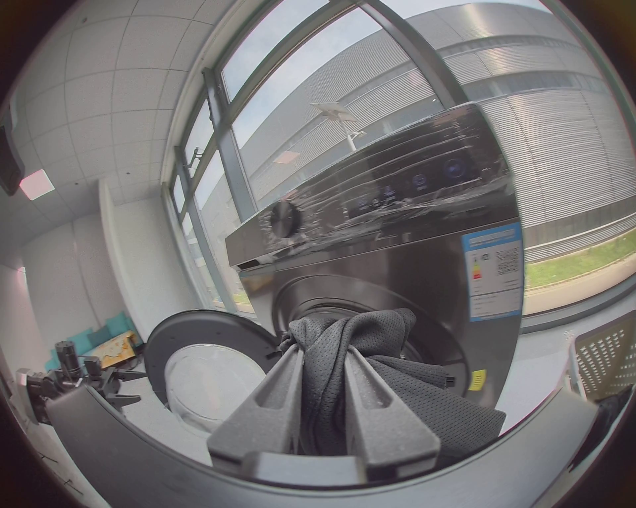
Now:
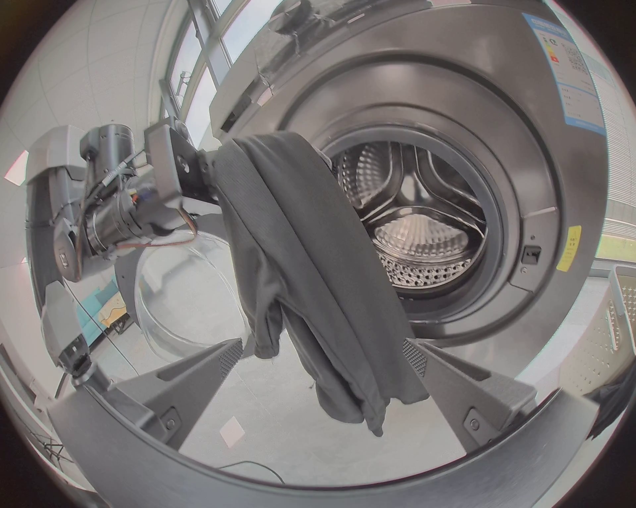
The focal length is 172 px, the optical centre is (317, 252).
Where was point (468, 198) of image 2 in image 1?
hidden
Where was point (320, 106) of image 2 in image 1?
[304, 288]
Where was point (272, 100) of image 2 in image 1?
[272, 271]
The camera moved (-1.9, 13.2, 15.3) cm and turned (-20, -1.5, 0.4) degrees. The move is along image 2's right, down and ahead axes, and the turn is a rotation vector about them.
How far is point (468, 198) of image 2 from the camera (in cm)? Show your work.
Same point in image 1: hidden, so can't triangulate
Estimated depth ≈ 31.2 cm
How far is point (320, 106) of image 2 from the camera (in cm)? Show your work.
Same point in image 1: (304, 288)
Lens distortion: too large to triangulate
Estimated depth ≈ 16.8 cm
